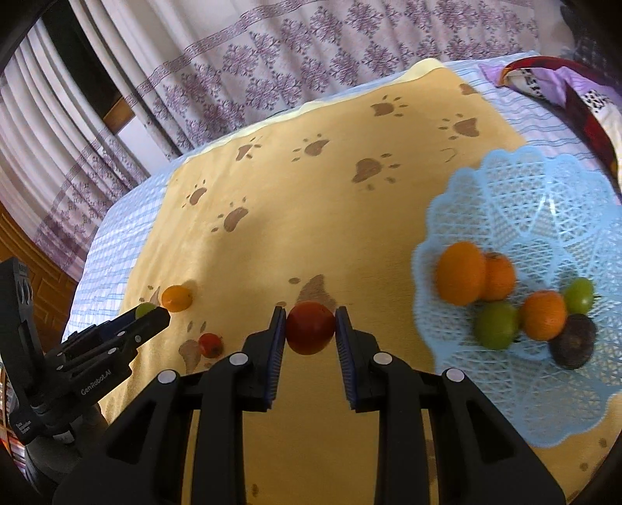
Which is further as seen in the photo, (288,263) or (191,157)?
(191,157)

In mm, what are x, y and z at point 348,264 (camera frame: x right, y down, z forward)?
(36, 8, 213)

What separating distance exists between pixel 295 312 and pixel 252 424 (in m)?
0.13

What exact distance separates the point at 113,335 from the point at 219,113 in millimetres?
867

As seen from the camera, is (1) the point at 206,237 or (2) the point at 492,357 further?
(1) the point at 206,237

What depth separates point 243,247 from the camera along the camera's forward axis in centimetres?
28.5

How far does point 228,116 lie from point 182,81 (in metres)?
0.22

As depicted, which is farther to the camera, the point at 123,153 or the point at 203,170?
the point at 123,153

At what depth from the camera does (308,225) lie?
0.26 metres

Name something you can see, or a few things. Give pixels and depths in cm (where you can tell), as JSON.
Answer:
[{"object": "light-blue lattice basket", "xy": [516, 202]}, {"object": "red tomato", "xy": [310, 327], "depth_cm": 11.5}]

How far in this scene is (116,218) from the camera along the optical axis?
59.1cm

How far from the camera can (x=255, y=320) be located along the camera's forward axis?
8.87 inches

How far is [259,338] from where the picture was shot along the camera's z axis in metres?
0.09

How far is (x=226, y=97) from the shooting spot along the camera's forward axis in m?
0.63

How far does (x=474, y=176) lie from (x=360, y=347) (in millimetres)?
162

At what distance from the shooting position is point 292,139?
0.38 meters

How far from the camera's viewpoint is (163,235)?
387 millimetres

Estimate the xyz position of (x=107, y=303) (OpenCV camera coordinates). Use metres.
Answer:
(-0.428, 0.102, 0.367)
